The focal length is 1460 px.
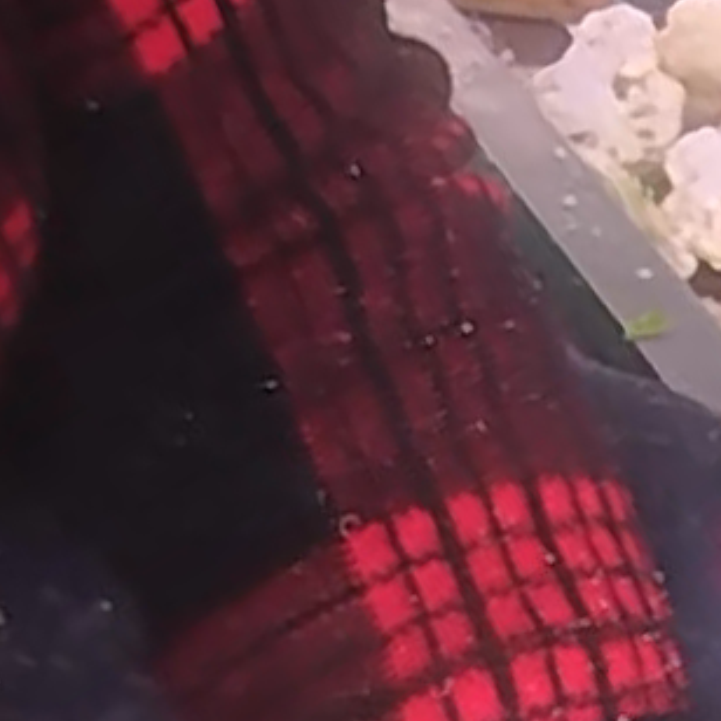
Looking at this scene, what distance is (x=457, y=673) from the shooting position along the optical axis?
0.876ft

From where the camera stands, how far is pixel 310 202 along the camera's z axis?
305 millimetres

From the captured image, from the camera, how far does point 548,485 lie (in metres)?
0.295

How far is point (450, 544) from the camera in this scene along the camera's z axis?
0.284 meters

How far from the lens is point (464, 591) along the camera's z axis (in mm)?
279

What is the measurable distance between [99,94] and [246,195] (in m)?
0.040

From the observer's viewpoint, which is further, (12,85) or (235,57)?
(235,57)

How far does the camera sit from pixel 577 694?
270 millimetres

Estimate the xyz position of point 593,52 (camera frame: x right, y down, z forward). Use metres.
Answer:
(0.098, -0.130, 0.608)

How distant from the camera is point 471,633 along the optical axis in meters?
0.273

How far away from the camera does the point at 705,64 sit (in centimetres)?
58.8

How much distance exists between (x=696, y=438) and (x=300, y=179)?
123 mm

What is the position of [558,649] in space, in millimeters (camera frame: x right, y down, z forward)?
(37, 54, 272)

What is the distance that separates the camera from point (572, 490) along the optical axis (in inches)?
11.73

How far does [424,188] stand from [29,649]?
6.33 inches

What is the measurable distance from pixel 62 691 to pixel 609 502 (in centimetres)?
15.9

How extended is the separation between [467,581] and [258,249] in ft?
0.265

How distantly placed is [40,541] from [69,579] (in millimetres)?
12

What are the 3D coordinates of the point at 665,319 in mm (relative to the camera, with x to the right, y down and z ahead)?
(103, -14, 484)

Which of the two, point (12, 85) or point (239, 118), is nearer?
point (12, 85)
